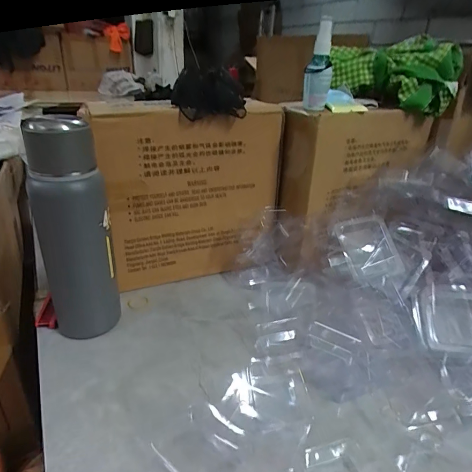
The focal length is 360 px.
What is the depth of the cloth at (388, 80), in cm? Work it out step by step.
Endpoints: (330, 52), (457, 83)
True size ≈ 22.1 cm
Apparent size = √((457 − 330)² + (83 − 52)²) = 131 px
Distance = focal length × true size ÷ apparent size = 360 × 22.1 ÷ 131 = 60.7 cm
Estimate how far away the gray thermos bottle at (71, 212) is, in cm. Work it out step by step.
Endpoints: (54, 115), (90, 338)
True size ≈ 27.7 cm
Apparent size = √((90 − 54)² + (338 − 115)²) = 226 px
Distance = focal length × true size ÷ apparent size = 360 × 27.7 ÷ 226 = 44.1 cm
